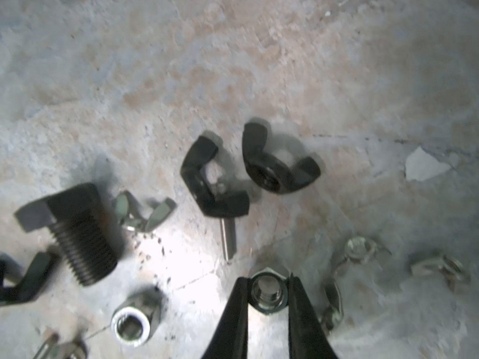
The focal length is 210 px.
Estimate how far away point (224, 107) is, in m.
0.099
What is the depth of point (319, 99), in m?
0.099
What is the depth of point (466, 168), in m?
0.101
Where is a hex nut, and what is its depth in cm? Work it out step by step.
Pixel: (136, 316)
Edge pixels: (118, 307), (153, 331)
Size in the image = sqrt((153 - 118)^2 + (331 - 307)^2) = 42 px
Real size ≈ 2.0 cm
Distance = focal length * real size / size in the image = 210 * 2.0 / 42 = 10.0 cm
